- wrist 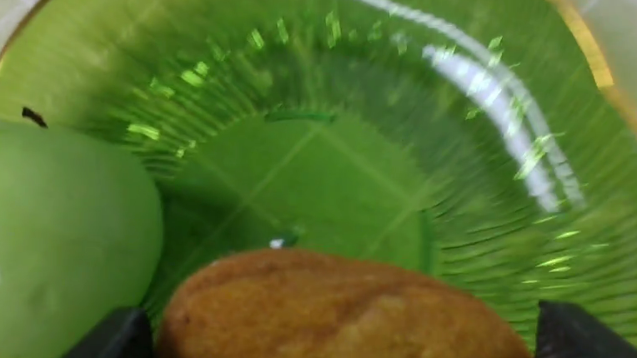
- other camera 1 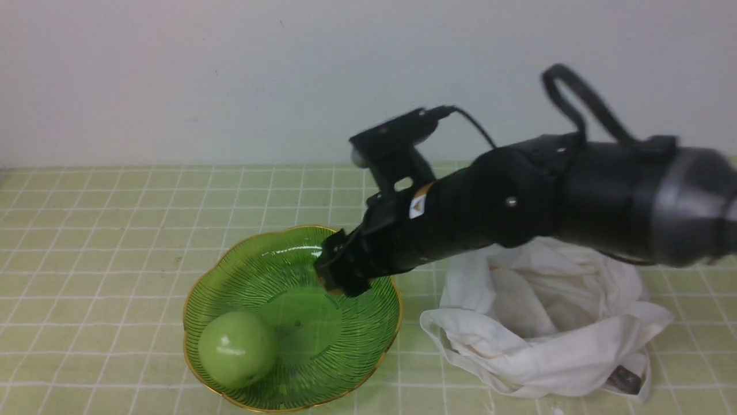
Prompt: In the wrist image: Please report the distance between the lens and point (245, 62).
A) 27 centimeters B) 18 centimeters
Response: A

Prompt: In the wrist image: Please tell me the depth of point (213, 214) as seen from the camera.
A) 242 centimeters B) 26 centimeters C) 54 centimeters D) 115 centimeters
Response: B

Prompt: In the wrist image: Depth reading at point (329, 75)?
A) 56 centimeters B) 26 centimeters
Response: B

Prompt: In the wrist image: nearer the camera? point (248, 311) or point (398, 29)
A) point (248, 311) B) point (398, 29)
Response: A

